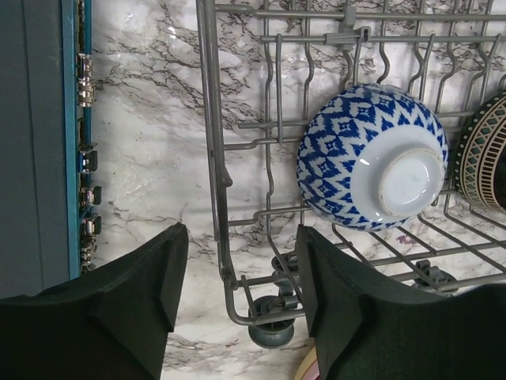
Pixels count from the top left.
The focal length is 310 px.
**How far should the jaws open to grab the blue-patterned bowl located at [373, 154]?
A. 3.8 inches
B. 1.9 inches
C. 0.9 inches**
A. 3.8 inches

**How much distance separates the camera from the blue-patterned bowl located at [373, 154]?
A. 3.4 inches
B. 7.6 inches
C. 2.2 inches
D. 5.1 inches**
B. 7.6 inches

